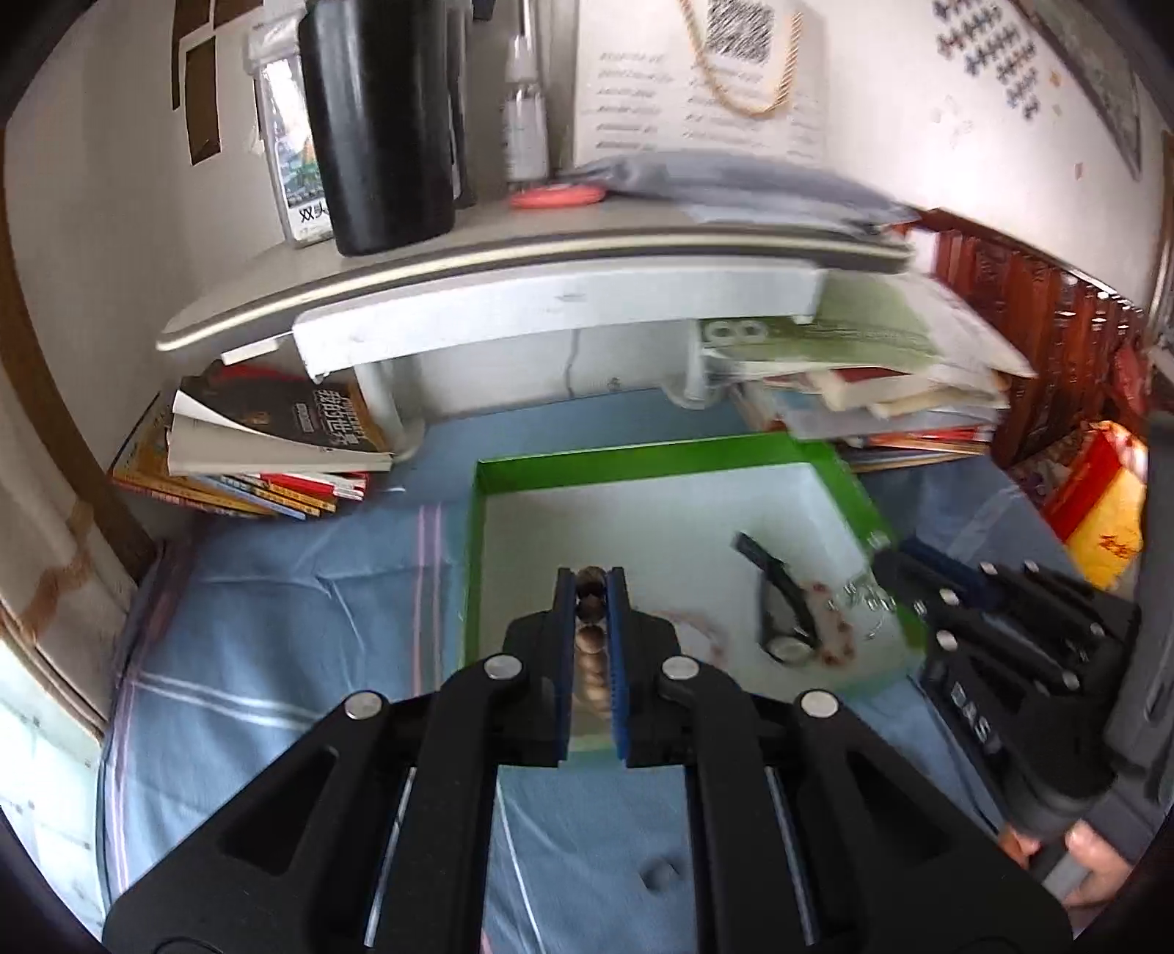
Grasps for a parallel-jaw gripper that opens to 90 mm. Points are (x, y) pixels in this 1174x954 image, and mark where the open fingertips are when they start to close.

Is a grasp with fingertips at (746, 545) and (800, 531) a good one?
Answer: No

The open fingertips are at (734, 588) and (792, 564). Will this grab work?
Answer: Yes

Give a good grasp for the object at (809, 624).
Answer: [[731, 647], [827, 611]]

